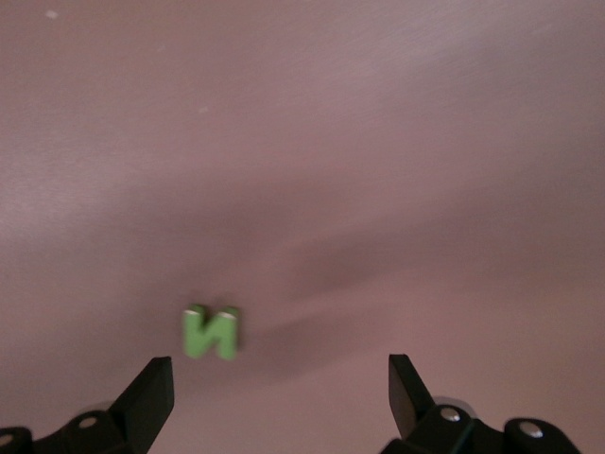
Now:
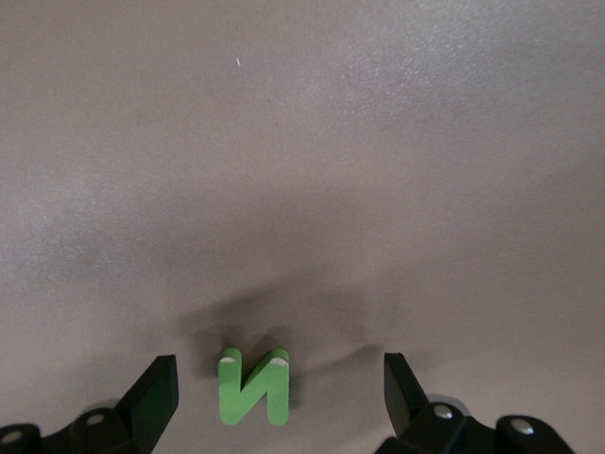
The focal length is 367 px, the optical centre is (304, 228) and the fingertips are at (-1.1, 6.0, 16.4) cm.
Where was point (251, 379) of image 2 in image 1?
[208, 327]
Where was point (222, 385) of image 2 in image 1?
[188, 329]
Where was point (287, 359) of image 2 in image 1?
[237, 316]
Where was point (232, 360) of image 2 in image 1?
[195, 313]
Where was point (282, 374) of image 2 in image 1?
[230, 324]
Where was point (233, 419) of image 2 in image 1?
[194, 354]
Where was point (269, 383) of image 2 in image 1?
[221, 330]
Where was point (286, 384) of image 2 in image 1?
[236, 333]
